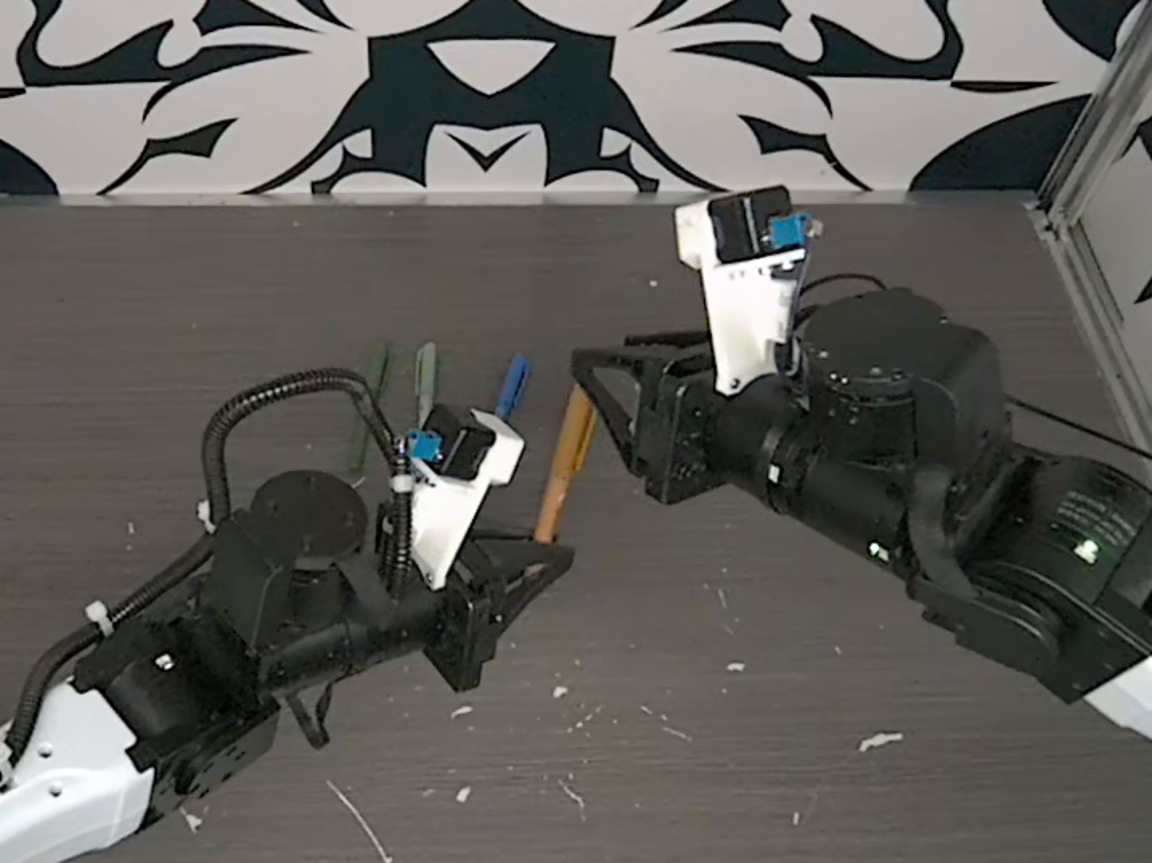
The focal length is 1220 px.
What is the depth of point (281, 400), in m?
0.516
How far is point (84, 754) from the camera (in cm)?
52.3
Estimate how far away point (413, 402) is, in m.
1.085
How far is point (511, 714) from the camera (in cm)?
90.3
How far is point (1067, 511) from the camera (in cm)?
46.9
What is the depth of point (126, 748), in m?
0.536
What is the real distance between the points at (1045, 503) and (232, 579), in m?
0.347
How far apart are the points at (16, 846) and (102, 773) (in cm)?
4.4
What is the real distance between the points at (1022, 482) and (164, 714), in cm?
39.0
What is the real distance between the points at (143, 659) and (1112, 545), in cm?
41.6
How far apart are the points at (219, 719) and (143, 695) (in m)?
0.037
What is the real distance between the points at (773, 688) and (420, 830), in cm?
28.5
